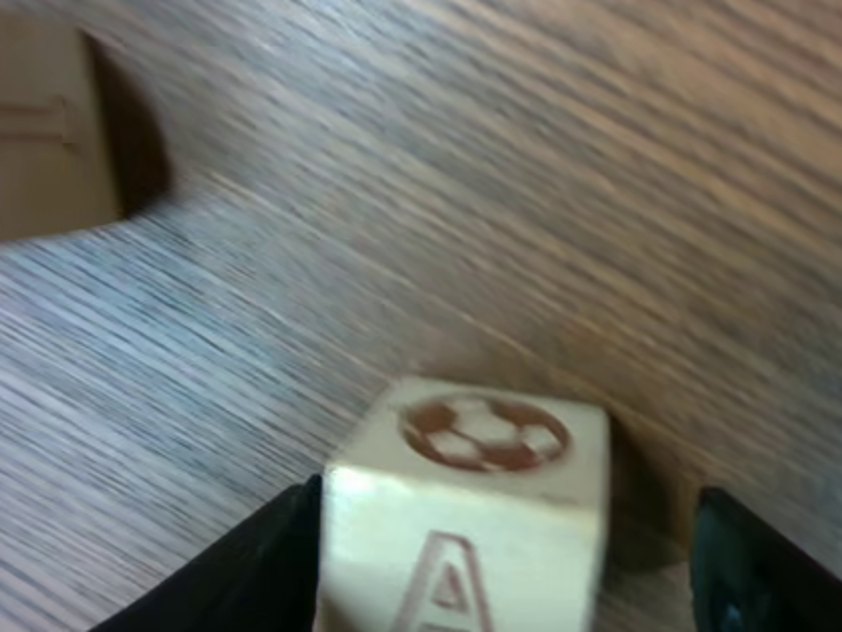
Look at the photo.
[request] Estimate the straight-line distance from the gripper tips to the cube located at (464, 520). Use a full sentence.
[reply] Measured from the fingertips, the cube located at (464, 520) is 27mm away.
